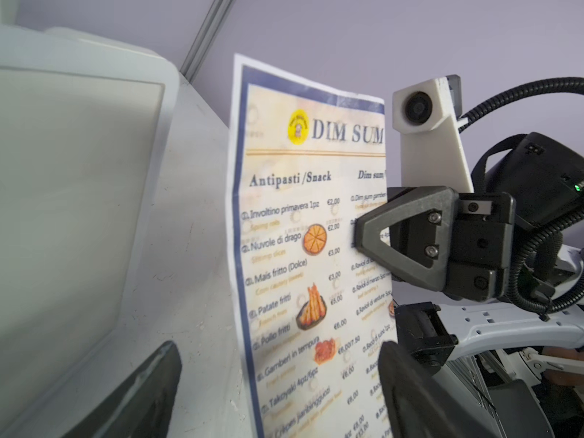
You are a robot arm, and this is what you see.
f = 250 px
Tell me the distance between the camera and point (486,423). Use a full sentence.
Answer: The image puts point (486,423) at a depth of 654 mm.
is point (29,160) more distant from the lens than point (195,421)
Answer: No
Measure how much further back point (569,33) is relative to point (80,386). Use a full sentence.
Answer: The depth of point (569,33) minus the depth of point (80,386) comes out to 280 mm.
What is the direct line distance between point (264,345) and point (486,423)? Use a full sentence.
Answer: In the real scene, point (264,345) and point (486,423) are separated by 869 mm, point to point.
